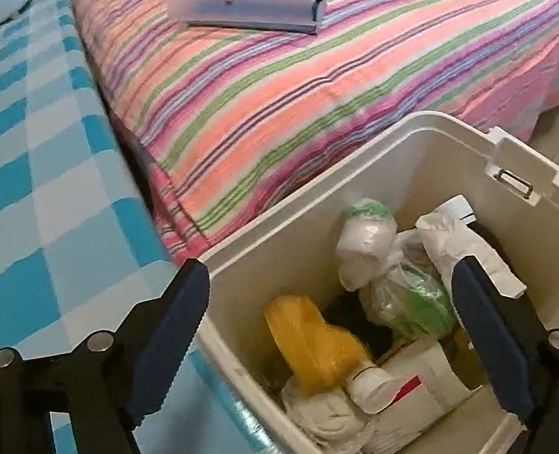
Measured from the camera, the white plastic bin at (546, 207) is twenty-one centimetres away.
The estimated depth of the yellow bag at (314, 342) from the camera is twenty-four centimetres.
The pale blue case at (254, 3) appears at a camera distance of twenty-nine centimetres.
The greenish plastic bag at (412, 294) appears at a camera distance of twenty-two centimetres.
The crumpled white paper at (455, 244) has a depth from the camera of twenty centimetres.
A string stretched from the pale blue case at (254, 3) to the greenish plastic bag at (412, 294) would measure twenty-seven centimetres.
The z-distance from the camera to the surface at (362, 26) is thirty-three centimetres.
